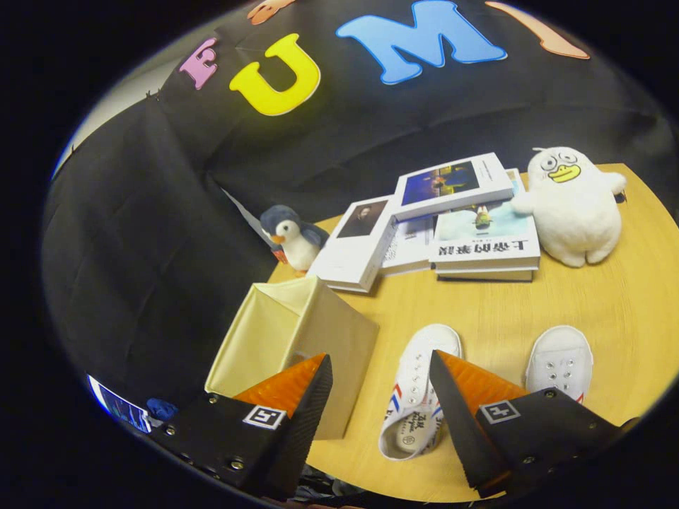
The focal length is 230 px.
The Euclidean distance from the small penguin plush near column 293, row 236 to the white duck plush near column 573, row 205 measures 22.5 in.
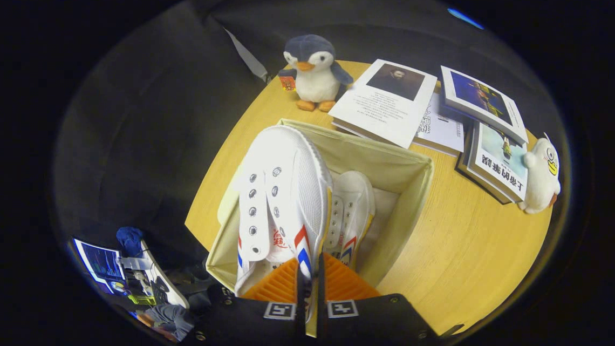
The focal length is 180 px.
The Euclidean distance from pixel column 225, row 110 to the round bench near column 446, row 254 measures 42.9 in.
